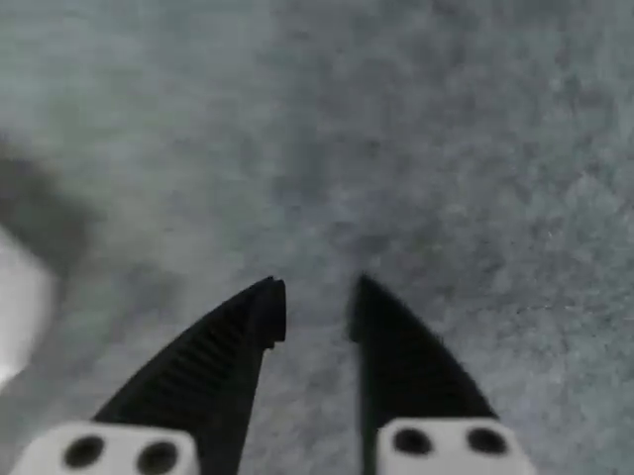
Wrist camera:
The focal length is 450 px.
(1) Is it more than 5.8 centimeters from the camera to the spot at pixel 508,78?
Solution: yep
(2) How much distance lies between the spot at pixel 524,130 and the spot at pixel 492,39, point to point?
Solution: My estimate is 2.7 centimeters.
(3) From the viewpoint of this shot, is the spot at pixel 158,240 under 10 centimeters away?
Solution: nope
(4) What's the distance between the spot at pixel 547,175 and the spot at pixel 357,67?
Solution: Estimated: 6.4 centimeters.
